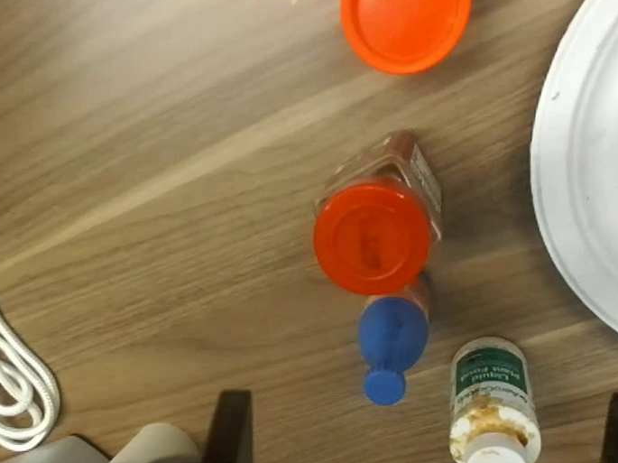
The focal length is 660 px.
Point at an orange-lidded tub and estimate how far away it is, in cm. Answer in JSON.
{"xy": [408, 27], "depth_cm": 26.5}
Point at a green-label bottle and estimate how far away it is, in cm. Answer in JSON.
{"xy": [493, 401], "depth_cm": 30.7}
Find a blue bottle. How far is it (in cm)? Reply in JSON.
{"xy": [393, 332], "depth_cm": 29.4}
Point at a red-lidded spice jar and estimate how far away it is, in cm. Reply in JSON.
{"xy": [371, 237], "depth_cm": 24.7}
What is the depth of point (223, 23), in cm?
33.0
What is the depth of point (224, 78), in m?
0.340
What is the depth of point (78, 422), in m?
0.458
